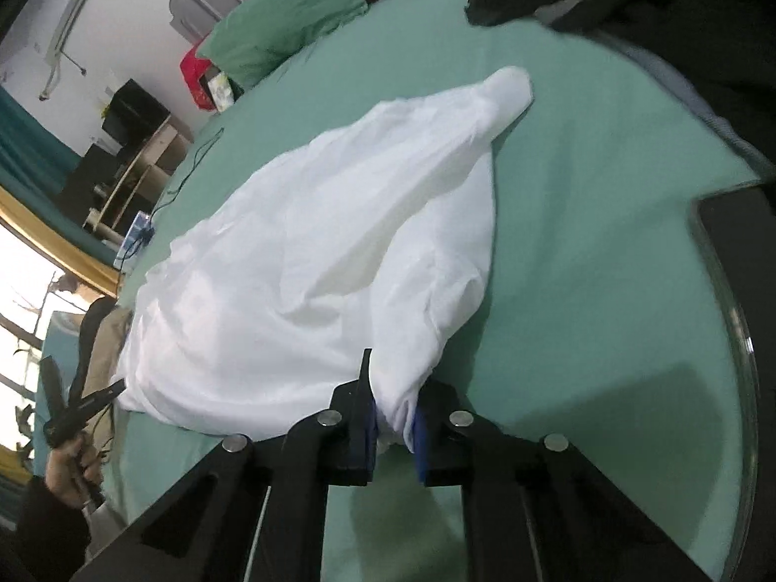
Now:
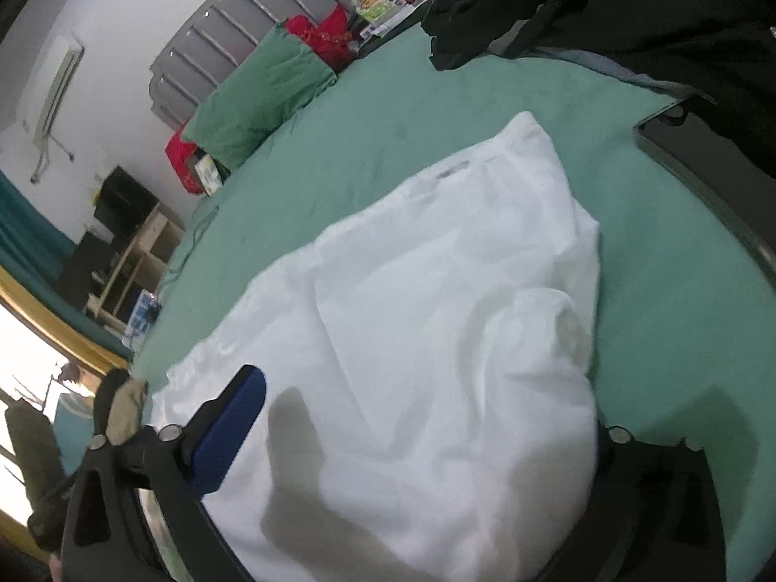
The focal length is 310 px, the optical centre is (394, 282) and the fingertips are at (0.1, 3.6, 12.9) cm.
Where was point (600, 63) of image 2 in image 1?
[674, 80]
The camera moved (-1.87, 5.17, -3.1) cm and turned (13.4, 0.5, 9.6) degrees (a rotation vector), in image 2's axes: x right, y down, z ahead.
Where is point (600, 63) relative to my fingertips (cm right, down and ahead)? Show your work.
In image 1: (674, 80)
Lens distortion: noticeable, but triangulation still works here
Without the rotation = (674, 80) rotated by (-13.4, -0.5, -9.6) degrees = (608, 136)
Parallax in y = 136 - 63 = 73 px
Pixels from centre = 136 - 282 = -146 px
Depth = (focal length · move down - pixels from centre · move ahead) / parallax = (310 · 5.17 - (-146) · (-3.1)) / 73 = (1602.7 - 452.6) / 73 = 1150.1 / 73 = 15.8 cm
Right of the camera ≈ 16.6 cm
Down from the camera ≈ -17.7 cm
Offset = (right, down, depth) - fingertips = (16.6, -17.7, 15.8) - (0.1, 3.6, 12.9) = (16.5, -21.3, 2.9) cm
If I closed now, would that point be between the fingertips? no
